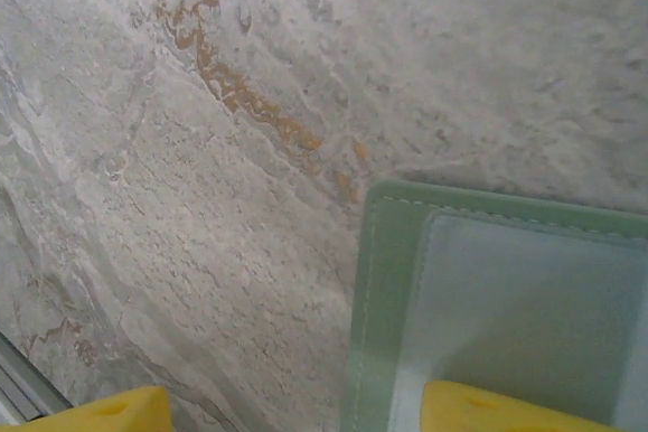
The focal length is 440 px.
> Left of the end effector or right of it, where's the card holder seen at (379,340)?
right
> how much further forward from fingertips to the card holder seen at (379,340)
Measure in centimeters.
2 cm
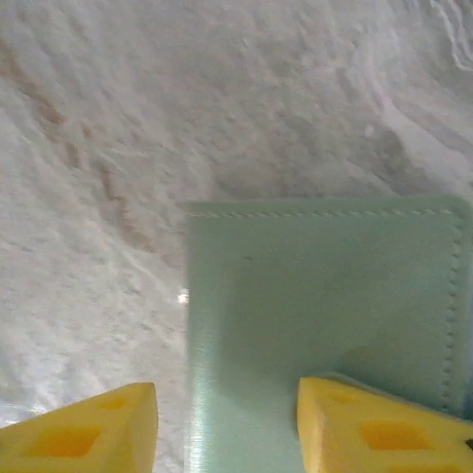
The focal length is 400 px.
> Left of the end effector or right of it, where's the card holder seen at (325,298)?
right
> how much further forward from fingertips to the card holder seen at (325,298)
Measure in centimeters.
1 cm
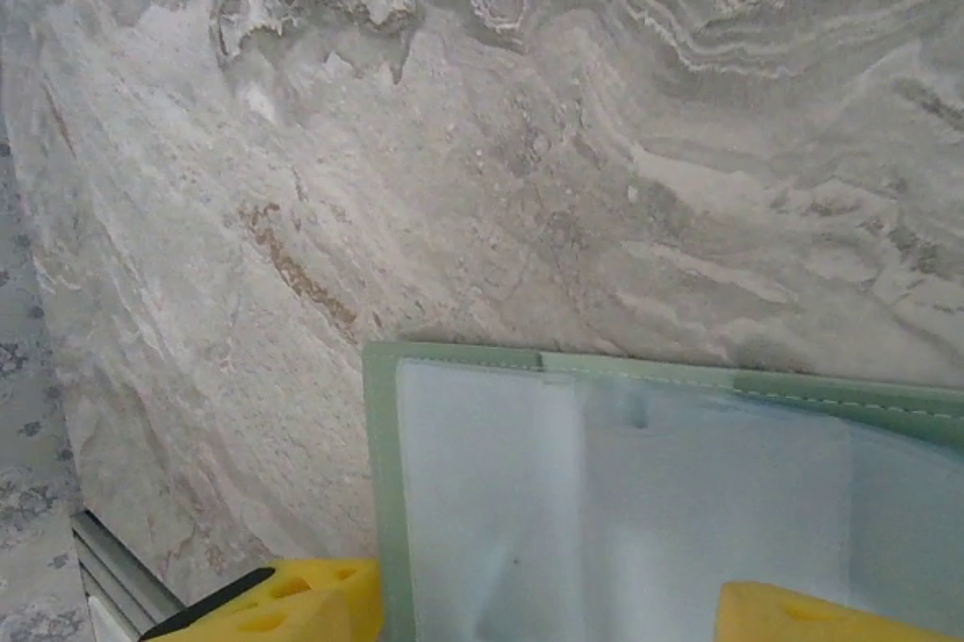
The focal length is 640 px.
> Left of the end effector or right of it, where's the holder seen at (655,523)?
right
